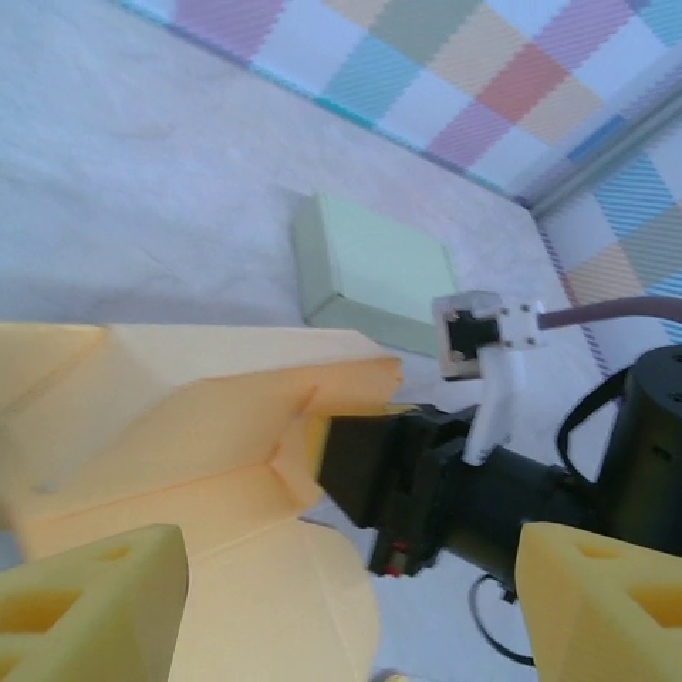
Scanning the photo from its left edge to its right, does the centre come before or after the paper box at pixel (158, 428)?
after

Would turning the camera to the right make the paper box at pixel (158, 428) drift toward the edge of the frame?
yes

